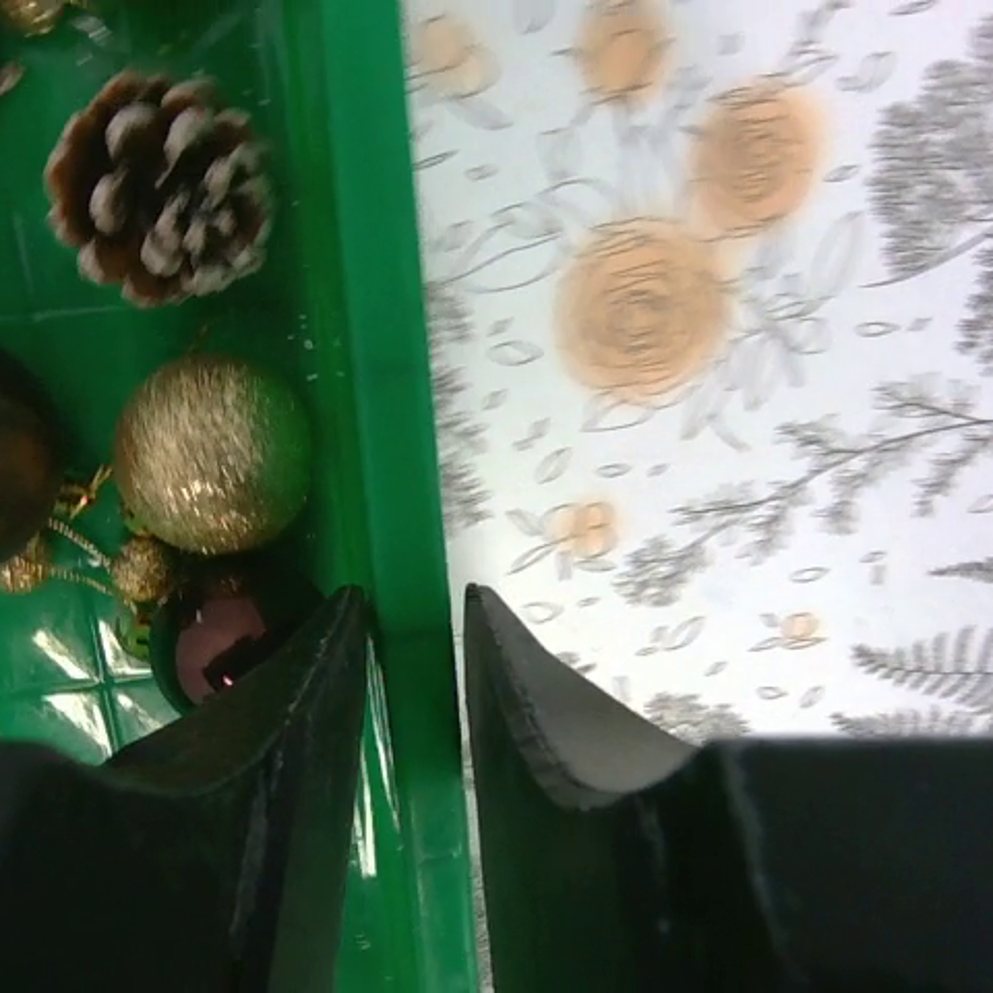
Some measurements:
Operator: If this image is rotated 90 degrees counterclockwise, would the gold ball at (x=143, y=569) end up above or below the gripper?
Robot: below
Operator: Do you agree or disagree: the gripper isn't to the left of the pinecone at (x=156, y=181) in the wrist camera image.
Robot: agree
Operator: Which way, right or left, should a helper shove the gold ball at (x=143, y=569), as seen by the camera, so the gap between it and the gripper shrinks?
Robot: right
